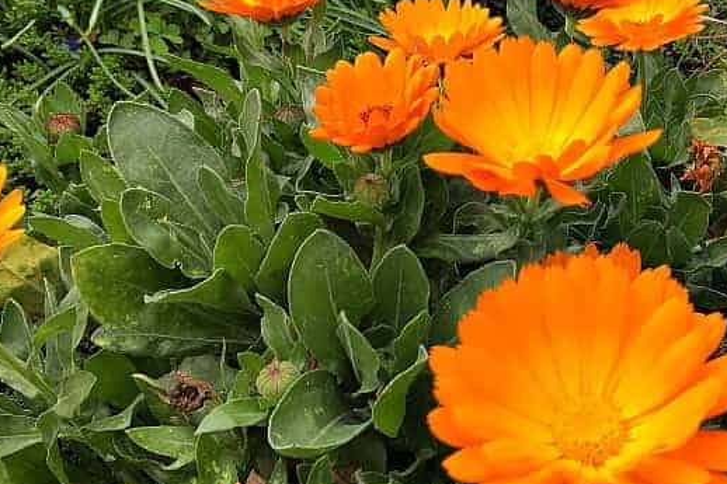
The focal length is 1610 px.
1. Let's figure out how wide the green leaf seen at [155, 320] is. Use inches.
1.1 inches.
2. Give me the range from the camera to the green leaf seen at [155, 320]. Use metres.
0.474 metres.
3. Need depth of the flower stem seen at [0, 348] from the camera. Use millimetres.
431 millimetres.
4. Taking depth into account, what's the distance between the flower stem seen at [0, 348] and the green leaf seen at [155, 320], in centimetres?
5.5 centimetres.
